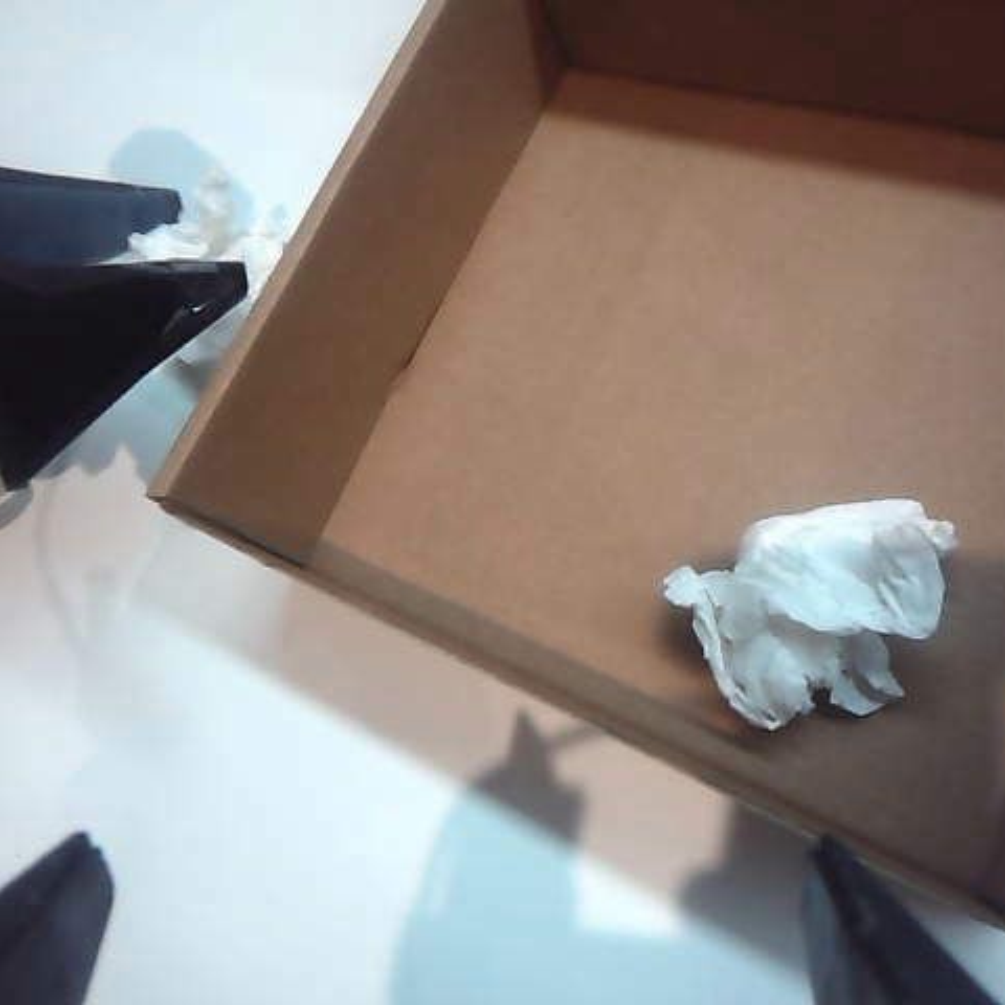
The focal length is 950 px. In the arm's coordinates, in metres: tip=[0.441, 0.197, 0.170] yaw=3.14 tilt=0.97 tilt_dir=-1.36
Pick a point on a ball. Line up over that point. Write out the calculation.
Ball: at (210, 246)
Going straight down, the gripper lands at: (691, 882)
Error right in the image ~ -0.147 m
Error up in the image ~ 0.191 m
Image right, in the arm's axes = (cos(yaw), sin(yaw)) = (cos(3.14), sin(3.14)) = (-1.000, 0.002)
Image up, in the arm's axes = (-sin(yaw), cos(yaw)) = (-0.002, -1.000)
Move = error right * image right + error up * image up = -0.147 * (-1.000, 0.002) + 0.191 * (-0.002, -1.000) = (0.147, -0.191) m
New position = tip + move = (0.441, 0.197) + (0.147, -0.191) = (0.588, 0.006) m
Distance to move = sqrt(0.147**2 + (-0.191)**2) = 0.241 m
Lined up already (within 0.02 m)? 0.241 >= 0.02, so no
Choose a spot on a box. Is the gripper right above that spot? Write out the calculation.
Box: at (315, 315)
Going straight down, the gripper lands at: (691, 882)
Error right in the image ~ -0.085 m
Error up in the image ~ 0.135 m
Image right, in the arm's axes = (cos(yaw), sin(yaw)) = (cos(3.14), sin(3.14)) = (-1.000, 0.002)
Image up, in the arm's axes = (-sin(yaw), cos(yaw)) = (-0.002, -1.000)
Move = error right * image right + error up * image up = -0.085 * (-1.000, 0.002) + 0.135 * (-0.002, -1.000) = (0.085, -0.135) m
New position = tip + move = (0.441, 0.197) + (0.085, -0.135) = (0.526, 0.062) m
Distance to move = sqrt(0.085**2 + (-0.135)**2) = 0.160 m
Lined up (within 0.02 m)? 0.160 >= 0.02, so no
